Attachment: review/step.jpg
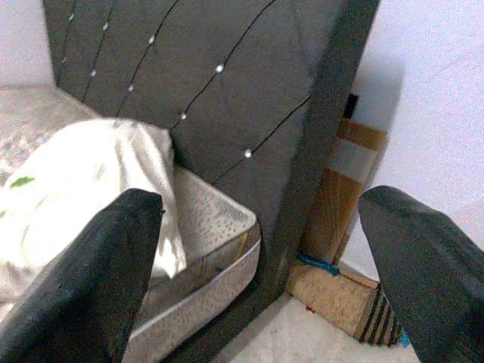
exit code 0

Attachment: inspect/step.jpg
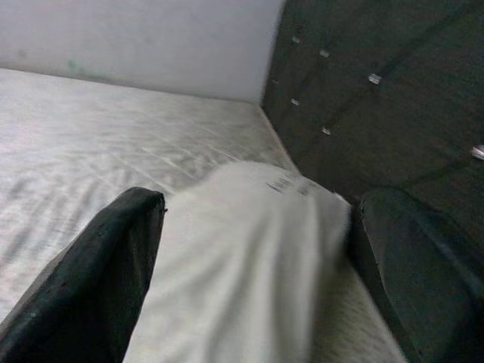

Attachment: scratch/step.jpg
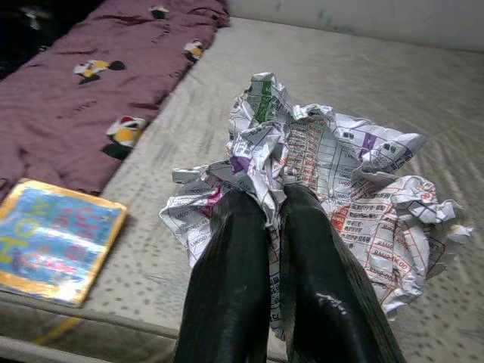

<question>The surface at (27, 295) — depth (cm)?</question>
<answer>41.2</answer>
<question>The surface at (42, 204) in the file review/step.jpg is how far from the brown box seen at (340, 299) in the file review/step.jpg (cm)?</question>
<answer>92.5</answer>
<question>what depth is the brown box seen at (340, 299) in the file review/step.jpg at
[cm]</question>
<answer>104.3</answer>
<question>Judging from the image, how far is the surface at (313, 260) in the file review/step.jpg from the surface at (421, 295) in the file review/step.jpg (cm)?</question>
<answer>111.6</answer>
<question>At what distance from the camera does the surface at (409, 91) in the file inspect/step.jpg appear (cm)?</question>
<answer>53.6</answer>
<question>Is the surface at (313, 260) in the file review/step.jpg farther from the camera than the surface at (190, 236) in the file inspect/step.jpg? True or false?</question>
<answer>true</answer>
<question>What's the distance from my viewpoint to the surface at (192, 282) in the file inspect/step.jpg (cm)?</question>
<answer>36.9</answer>
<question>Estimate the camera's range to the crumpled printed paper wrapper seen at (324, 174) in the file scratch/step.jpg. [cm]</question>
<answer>12.6</answer>
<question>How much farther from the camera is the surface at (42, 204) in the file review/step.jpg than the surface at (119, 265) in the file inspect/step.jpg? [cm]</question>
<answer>44.4</answer>
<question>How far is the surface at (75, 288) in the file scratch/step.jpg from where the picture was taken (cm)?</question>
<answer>42.1</answer>
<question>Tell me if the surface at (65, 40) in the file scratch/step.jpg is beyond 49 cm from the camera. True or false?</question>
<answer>true</answer>
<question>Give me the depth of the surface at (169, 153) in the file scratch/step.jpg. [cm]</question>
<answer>65.6</answer>
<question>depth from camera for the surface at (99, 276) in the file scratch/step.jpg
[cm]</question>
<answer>44.6</answer>
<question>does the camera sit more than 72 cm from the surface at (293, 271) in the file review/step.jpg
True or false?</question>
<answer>true</answer>
